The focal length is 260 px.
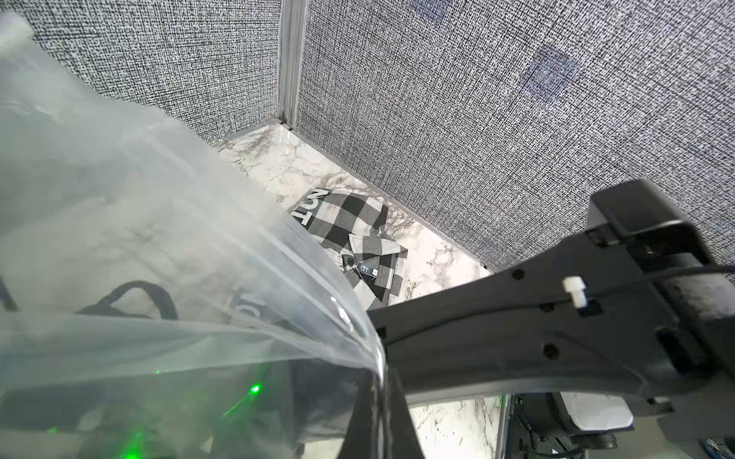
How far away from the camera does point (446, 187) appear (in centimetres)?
61.1

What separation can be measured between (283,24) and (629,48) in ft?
1.999

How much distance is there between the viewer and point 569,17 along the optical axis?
1.235 ft

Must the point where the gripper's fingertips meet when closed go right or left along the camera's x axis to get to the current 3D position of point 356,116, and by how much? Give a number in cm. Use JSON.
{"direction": "left", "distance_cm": 4.4}

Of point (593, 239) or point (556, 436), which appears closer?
point (593, 239)

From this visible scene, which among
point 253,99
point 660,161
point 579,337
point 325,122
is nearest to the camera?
point 579,337

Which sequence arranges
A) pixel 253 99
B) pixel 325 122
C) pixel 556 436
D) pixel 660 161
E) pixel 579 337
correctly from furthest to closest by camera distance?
pixel 325 122, pixel 253 99, pixel 660 161, pixel 556 436, pixel 579 337

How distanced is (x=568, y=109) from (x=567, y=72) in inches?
2.10

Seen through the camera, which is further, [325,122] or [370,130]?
[325,122]

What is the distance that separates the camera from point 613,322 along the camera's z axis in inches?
3.40

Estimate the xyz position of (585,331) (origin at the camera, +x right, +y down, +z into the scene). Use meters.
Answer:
(0.073, 0.032, 0.089)

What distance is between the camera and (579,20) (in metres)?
0.374

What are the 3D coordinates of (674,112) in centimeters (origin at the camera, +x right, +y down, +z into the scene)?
(44.3, -17.0, 38.0)

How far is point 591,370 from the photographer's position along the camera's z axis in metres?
0.084

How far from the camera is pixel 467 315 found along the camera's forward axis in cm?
10.9

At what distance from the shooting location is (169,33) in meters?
0.399

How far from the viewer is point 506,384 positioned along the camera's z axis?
9.7 cm

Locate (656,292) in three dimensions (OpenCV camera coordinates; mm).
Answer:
(93, 18, 85)

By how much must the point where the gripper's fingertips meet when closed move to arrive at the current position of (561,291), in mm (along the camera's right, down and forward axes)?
(70, -30, 2)

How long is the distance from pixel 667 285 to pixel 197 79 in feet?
2.084

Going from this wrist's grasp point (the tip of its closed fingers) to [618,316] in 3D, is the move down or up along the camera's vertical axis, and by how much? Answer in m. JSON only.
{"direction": "up", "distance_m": 0.024}

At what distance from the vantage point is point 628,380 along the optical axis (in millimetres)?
81

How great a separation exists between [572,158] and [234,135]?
0.674 meters

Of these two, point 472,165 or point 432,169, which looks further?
point 432,169

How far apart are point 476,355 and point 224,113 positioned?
2.107ft

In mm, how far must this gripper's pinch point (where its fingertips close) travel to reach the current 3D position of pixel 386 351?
22

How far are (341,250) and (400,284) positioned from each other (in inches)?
4.85
